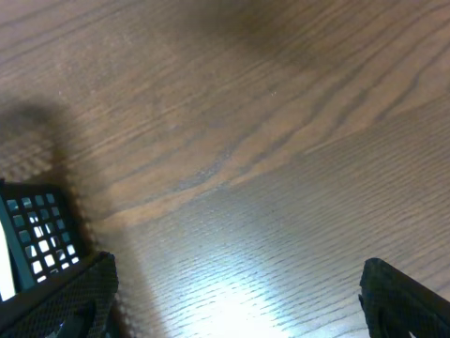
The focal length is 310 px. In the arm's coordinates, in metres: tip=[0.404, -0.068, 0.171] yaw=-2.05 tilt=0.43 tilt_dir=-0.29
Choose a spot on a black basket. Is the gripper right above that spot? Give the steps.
Black basket: pixel (46, 248)
Spot straight below the gripper: (253, 205)
Gap right in the picture ~ -0.162 m
Gap up in the picture ~ -0.030 m
Picture right, in the arm's axes = (cos(yaw), sin(yaw)) = (cos(-2.05), sin(-2.05)) = (-0.461, -0.887)
Picture up, in the arm's axes = (-sin(yaw), cos(yaw)) = (0.887, -0.461)
Move = gap right * picture right + gap up * picture up = -0.162 * (-0.461, -0.887) + (-0.030) * (0.887, -0.461) = (0.048, 0.158) m
Goal = tip + move = (0.404, -0.068) + (0.048, 0.158) = (0.452, 0.090) m
Distance to move = sqrt(0.048**2 + 0.158**2) = 0.165 m
Lined up (within 0.02 m)? 0.165 >= 0.02, so no
